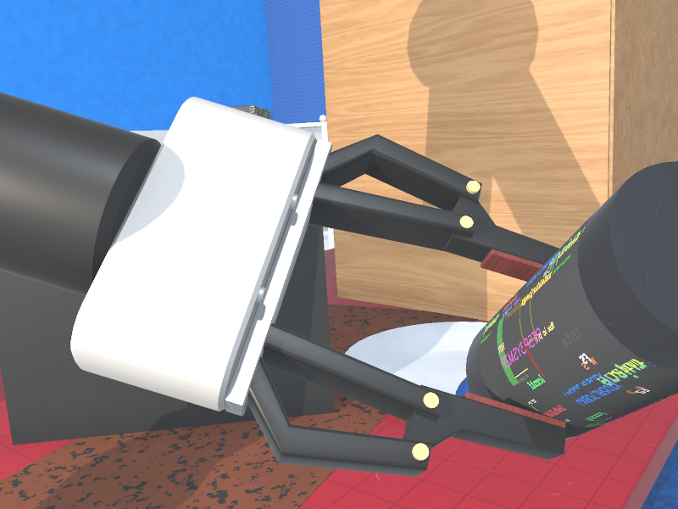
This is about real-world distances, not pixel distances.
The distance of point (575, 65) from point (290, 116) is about 399.4 cm.
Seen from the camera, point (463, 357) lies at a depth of 74.3 cm.
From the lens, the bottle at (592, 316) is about 15.2 cm away.
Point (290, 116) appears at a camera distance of 462.6 cm.
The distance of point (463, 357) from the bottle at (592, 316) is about 60.6 cm.
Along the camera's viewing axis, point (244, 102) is 459.9 cm out.
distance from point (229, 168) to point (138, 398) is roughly 45.6 cm
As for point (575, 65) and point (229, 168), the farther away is point (575, 65).
